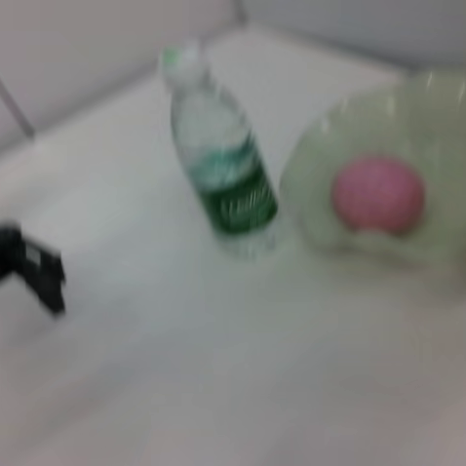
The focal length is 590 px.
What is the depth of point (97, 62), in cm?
81.9
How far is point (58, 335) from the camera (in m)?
0.486
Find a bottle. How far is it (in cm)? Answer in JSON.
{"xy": [223, 166], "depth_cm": 42.0}
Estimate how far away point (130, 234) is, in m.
0.562
